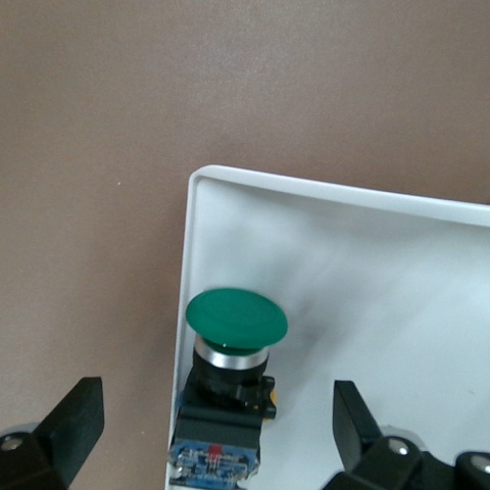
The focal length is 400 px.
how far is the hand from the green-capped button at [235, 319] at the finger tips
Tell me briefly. The distance separating the green-capped button at [235, 319] from the fingertips is 3.6cm.
